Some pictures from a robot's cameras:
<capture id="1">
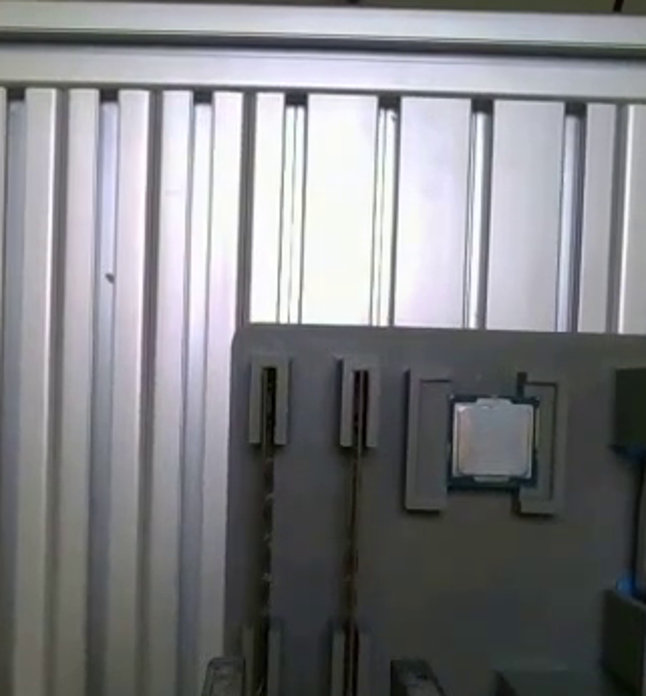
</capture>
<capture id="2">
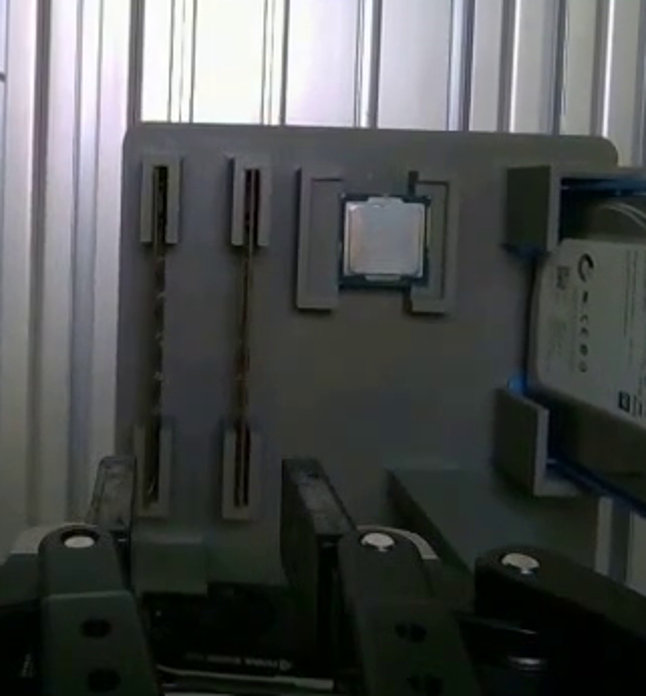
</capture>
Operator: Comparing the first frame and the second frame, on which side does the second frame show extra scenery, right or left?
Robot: right
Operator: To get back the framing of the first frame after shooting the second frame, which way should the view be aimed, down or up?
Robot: up
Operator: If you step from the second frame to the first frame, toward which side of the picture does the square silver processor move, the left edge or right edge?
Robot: right edge
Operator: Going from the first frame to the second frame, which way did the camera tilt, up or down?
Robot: down
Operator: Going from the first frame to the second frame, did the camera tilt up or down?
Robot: down
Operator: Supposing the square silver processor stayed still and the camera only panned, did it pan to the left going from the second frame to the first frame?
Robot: yes
